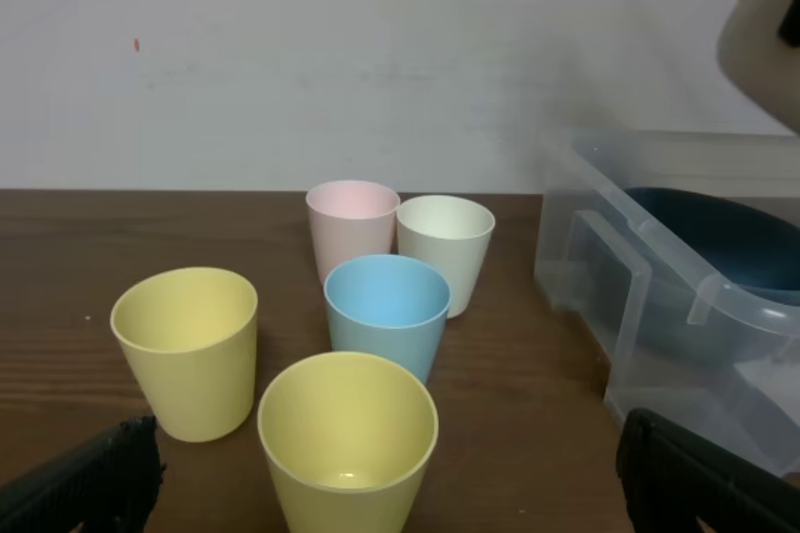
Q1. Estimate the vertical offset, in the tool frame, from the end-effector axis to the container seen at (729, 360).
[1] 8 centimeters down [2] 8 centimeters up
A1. 1

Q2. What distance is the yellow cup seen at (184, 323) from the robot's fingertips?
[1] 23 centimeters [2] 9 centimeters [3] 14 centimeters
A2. 1

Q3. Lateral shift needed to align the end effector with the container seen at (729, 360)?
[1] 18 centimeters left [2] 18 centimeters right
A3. 2

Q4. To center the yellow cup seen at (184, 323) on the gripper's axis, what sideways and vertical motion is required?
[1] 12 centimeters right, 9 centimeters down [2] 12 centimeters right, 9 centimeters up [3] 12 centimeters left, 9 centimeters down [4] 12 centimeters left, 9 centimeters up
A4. 3

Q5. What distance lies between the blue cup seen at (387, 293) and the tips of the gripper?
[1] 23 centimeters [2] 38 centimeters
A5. 1

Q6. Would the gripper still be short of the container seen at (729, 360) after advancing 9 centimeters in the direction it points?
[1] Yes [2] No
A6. 1

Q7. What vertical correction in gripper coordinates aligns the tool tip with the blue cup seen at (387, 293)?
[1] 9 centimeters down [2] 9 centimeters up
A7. 1

